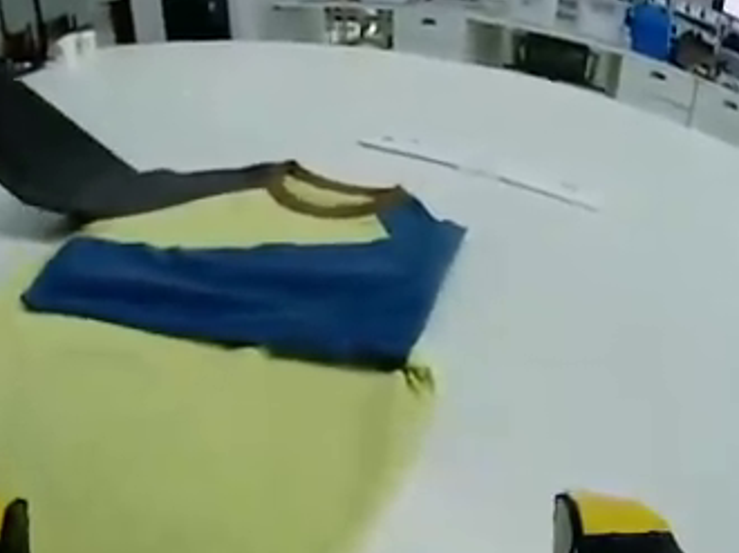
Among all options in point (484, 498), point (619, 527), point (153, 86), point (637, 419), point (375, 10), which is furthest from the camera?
point (375, 10)

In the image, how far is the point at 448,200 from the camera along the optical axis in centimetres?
46.4

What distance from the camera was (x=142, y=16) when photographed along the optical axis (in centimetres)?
277.6

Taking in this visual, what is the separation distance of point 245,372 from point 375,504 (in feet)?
0.375

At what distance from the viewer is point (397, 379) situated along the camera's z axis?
275 millimetres

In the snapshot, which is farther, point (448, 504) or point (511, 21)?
point (511, 21)

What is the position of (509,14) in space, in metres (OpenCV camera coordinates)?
(0.750, -1.305, 2.059)

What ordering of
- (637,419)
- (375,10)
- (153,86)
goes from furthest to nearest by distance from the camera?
(375,10)
(153,86)
(637,419)

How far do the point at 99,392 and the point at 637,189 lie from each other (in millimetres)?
609

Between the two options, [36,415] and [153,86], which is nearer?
[36,415]

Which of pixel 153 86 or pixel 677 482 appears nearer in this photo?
pixel 677 482

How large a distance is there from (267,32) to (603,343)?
3.046 metres

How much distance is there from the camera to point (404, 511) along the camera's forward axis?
21.2cm

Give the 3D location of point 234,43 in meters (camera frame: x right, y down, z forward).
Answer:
(-0.359, -0.667, 1.191)

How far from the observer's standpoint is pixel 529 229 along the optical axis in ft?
1.412

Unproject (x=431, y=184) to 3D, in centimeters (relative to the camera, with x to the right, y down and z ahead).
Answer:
(6.6, -9.6, 49.0)

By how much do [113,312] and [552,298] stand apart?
0.329 m

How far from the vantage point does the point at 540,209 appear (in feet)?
1.524

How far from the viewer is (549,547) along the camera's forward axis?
19.5 centimetres

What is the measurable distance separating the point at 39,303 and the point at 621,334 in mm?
448

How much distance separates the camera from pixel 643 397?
0.272 meters

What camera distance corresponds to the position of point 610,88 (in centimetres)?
215.1

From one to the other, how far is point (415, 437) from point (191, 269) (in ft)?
0.687
